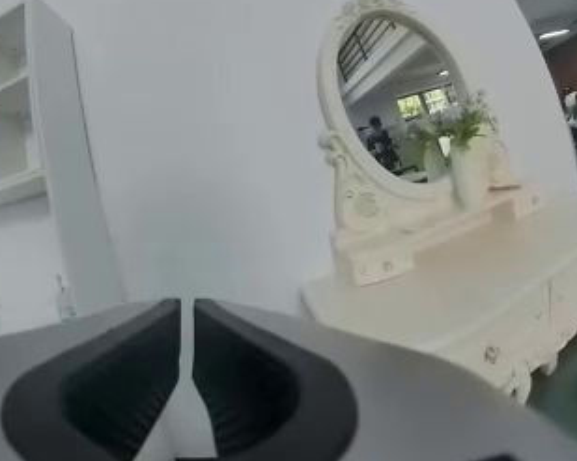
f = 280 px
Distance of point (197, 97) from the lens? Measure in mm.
about 792 mm
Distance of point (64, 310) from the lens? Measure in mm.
about 689 mm
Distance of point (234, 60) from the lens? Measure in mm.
about 793 mm
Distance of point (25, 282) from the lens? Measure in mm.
about 788 mm
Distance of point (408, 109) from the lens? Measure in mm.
about 931 mm
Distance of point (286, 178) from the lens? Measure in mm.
about 876 mm
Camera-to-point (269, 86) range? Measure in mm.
about 825 mm
